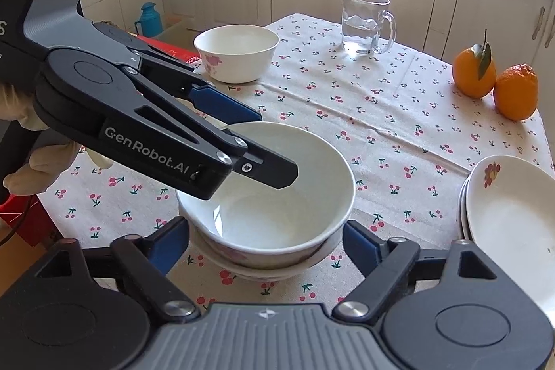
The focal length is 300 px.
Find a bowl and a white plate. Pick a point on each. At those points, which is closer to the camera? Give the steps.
Bowl: at (233, 46), depth ≈ 40.5 cm
White plate: at (260, 275), depth ≈ 13.6 cm
Depths: 13.6 < 40.5
Closer: white plate
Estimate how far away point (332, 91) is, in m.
0.38
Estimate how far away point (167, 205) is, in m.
0.24
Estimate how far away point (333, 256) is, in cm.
21.2
